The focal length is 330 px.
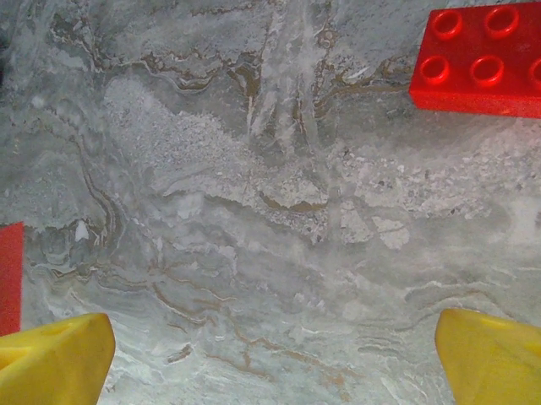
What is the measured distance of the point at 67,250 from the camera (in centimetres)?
29.2

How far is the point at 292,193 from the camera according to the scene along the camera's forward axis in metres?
0.170

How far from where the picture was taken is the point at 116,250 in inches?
9.86

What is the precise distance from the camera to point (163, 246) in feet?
0.725

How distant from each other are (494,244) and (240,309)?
4.88 inches

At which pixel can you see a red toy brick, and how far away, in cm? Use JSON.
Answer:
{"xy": [478, 58], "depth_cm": 10.8}

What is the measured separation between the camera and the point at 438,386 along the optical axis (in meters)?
0.126

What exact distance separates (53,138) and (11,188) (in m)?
0.106

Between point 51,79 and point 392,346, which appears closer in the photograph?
point 392,346

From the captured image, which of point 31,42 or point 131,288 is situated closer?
point 131,288

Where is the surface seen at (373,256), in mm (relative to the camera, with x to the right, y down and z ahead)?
(44, 24, 144)

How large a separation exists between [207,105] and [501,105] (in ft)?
0.516

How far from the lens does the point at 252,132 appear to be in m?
0.188

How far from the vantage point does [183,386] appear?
200 millimetres

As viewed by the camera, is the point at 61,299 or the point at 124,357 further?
the point at 61,299

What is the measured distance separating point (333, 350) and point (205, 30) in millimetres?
207

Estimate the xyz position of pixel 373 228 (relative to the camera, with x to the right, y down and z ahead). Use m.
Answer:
(0.045, 0.011, 0.145)

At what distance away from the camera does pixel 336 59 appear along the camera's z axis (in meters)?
0.163
